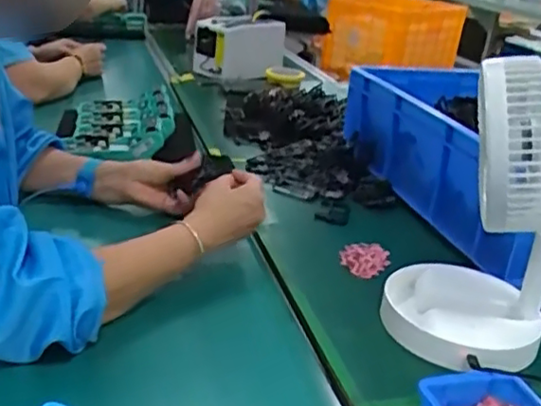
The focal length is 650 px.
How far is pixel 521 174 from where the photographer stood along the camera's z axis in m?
0.527

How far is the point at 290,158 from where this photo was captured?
3.306ft

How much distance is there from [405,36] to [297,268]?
1.660 m

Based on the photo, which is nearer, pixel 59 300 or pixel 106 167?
pixel 59 300

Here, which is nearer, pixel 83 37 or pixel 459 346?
pixel 459 346

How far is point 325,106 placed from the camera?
3.838 feet

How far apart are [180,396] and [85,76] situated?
0.824 meters

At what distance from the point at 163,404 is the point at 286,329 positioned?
6.01 inches

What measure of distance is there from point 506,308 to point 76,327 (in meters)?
0.425

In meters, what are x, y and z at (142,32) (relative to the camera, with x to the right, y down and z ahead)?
(-0.334, -0.444, 1.675)

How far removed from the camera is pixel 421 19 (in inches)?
87.84

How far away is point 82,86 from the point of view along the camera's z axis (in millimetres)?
1305

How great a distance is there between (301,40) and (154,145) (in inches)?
41.42

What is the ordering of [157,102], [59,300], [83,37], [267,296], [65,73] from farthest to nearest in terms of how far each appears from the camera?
1. [83,37]
2. [65,73]
3. [157,102]
4. [267,296]
5. [59,300]

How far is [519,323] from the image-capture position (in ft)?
2.054

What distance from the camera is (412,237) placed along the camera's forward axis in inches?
32.72

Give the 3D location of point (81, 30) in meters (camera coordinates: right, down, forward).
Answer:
(-0.412, -0.376, 1.396)

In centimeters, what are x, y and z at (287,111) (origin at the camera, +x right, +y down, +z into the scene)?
(3.0, -15.9, 112.7)

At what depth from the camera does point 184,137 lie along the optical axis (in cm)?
116.5

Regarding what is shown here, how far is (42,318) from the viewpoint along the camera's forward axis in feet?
1.833

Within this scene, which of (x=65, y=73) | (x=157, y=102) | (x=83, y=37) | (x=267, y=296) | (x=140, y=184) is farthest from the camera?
(x=83, y=37)

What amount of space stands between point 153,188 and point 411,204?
0.353 m

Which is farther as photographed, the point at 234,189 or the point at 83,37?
the point at 83,37
